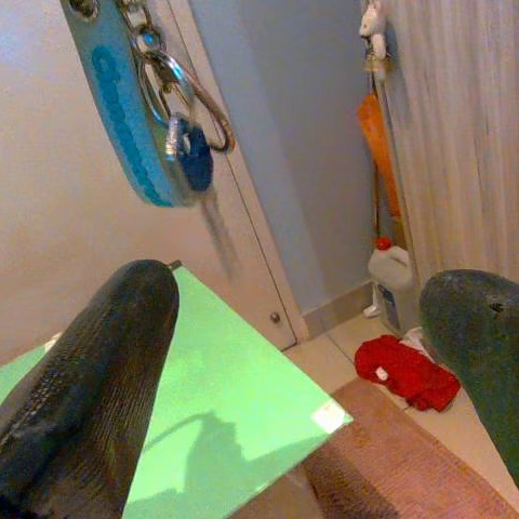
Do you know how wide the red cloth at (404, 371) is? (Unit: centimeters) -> Looks like 12.2cm.
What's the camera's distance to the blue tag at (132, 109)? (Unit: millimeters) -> Depth: 111mm.
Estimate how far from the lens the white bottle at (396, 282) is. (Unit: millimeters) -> Close to 1052mm.
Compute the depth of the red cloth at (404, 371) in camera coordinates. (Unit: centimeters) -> Around 102.6cm.
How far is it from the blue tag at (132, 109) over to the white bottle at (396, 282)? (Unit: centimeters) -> Just about 100.3cm.
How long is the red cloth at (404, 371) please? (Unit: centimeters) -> Probably 26.4cm.
